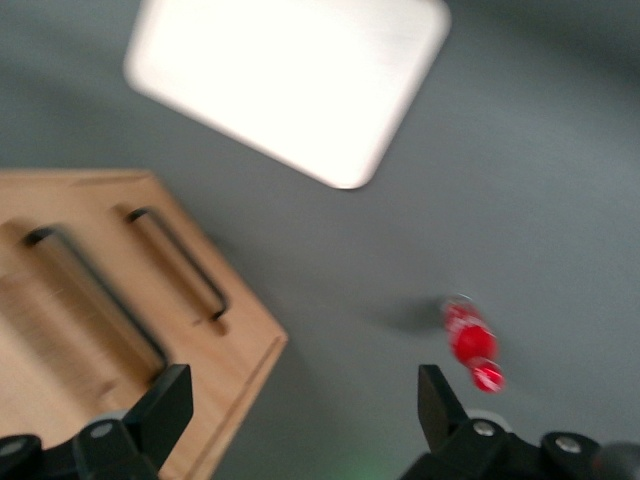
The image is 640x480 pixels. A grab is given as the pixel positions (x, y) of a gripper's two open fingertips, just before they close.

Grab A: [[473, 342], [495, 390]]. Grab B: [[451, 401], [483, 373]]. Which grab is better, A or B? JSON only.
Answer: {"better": "A", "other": "finger_hits_object"}

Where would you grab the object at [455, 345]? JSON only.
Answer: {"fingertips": [[462, 378], [495, 350]]}

